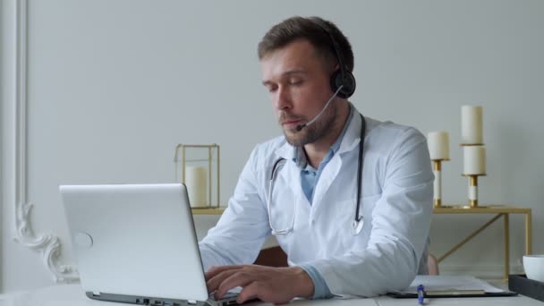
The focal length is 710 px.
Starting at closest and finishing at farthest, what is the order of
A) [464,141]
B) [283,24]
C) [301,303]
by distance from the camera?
1. [301,303]
2. [283,24]
3. [464,141]

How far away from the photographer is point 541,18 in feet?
10.2

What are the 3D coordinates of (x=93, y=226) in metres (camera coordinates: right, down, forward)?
(-0.32, 0.13, 1.28)

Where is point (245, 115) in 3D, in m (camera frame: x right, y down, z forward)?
(-0.12, -0.16, 3.12)

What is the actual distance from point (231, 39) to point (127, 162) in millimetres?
703

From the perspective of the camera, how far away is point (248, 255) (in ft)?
6.30

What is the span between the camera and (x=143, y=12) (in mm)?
3141

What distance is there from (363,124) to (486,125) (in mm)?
1359

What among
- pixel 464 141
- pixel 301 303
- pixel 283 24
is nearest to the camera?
pixel 301 303

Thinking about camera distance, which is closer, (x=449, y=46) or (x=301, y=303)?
(x=301, y=303)

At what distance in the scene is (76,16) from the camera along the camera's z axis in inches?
124

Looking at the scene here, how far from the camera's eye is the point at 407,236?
5.07 ft

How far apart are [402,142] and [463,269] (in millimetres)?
1488

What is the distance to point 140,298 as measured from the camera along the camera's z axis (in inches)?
50.2

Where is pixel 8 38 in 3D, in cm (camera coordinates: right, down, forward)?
(-115, -50, 313)

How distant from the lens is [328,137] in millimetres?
1961

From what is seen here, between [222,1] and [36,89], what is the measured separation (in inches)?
35.6

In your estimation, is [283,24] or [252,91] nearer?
[283,24]

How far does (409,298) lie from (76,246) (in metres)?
0.62

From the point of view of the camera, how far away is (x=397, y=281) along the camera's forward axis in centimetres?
142

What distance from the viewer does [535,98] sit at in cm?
309

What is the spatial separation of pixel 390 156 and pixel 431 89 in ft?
4.62

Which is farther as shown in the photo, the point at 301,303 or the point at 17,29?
the point at 17,29
